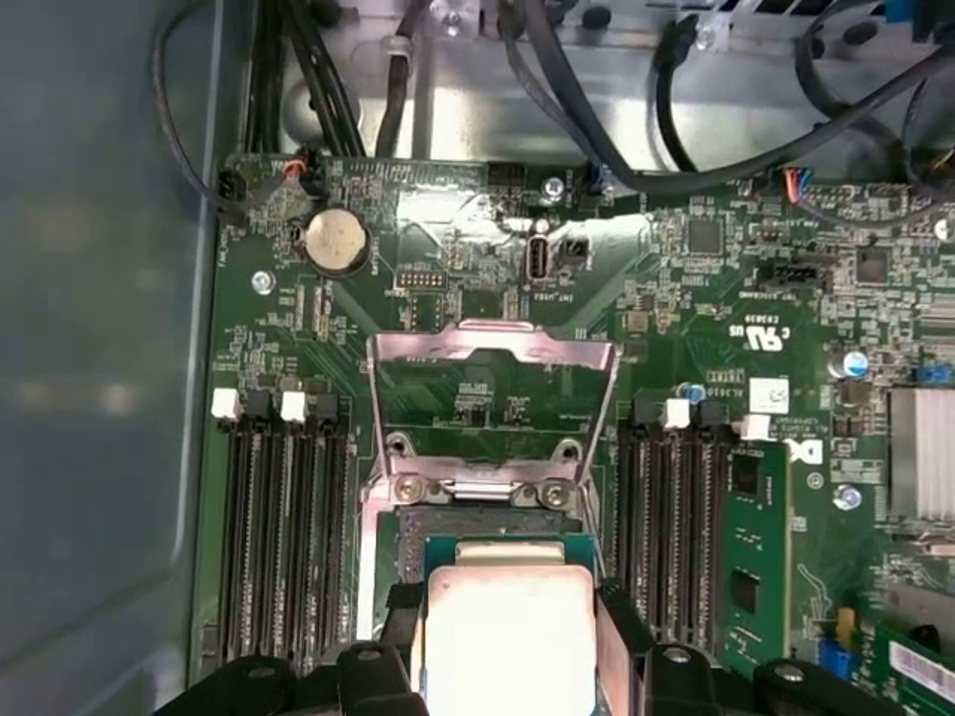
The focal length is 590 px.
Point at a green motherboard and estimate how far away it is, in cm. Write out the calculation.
Location: (748, 525)
Edge pixels: (214, 417), (892, 427)
Size in the image = sqrt((892 - 214)^2 + (427 - 417)^2) = 678 px
True size ≈ 21.8 cm
Depth = focal length * true size / size in the image = 590 * 21.8 / 678 = 19.0 cm
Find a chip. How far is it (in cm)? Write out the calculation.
Location: (743, 585)
Edge pixels: (744, 572), (744, 609)
Size in the image = 609 - 572 = 37 px
True size ≈ 1.1 cm
Depth = focal length * true size / size in the image = 590 * 1.1 / 37 = 17.5 cm
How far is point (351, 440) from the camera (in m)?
0.190
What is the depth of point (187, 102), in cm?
17.4
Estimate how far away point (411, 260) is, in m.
0.196
